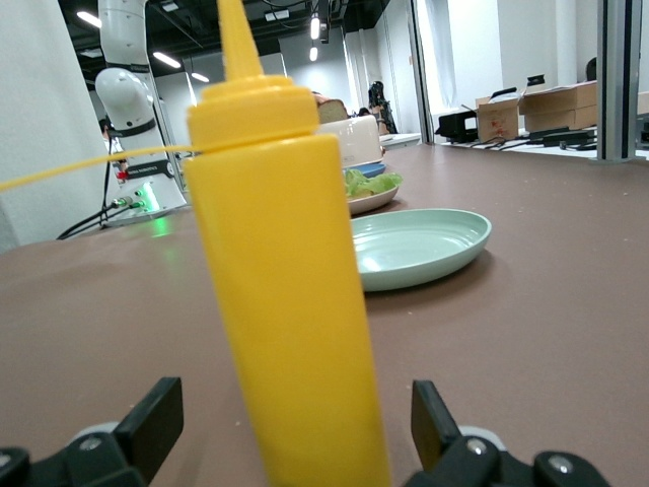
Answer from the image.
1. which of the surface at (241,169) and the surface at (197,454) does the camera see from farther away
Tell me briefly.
The surface at (197,454) is further away.
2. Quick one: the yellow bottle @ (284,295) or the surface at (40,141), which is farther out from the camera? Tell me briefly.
The surface at (40,141) is farther.
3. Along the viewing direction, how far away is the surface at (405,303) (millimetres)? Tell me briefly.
Its depth is about 298 millimeters.
